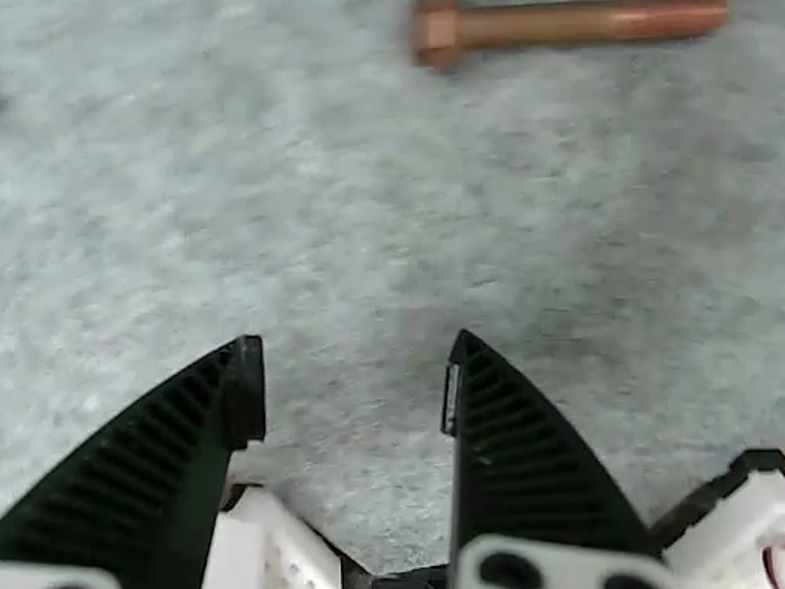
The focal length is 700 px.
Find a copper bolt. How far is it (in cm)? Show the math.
Position in the image: (568, 22)
Opposite edges: (409, 30), (716, 30)
Size in pixels = 716 - 409 = 307 px
Physical size ≈ 7.5 cm
Depth = focal length · physical size / size in pixels = 700 · 7.5 / 307 = 17.1 cm
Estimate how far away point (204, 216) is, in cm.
20.6
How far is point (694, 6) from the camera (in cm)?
17.0
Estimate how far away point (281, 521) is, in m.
0.244
